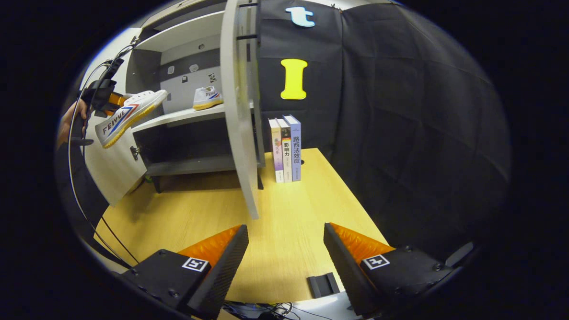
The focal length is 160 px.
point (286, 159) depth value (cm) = 53.9
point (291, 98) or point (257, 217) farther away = point (291, 98)
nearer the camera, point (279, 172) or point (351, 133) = point (279, 172)
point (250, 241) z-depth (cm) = 34.6
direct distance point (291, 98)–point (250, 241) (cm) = 77.8
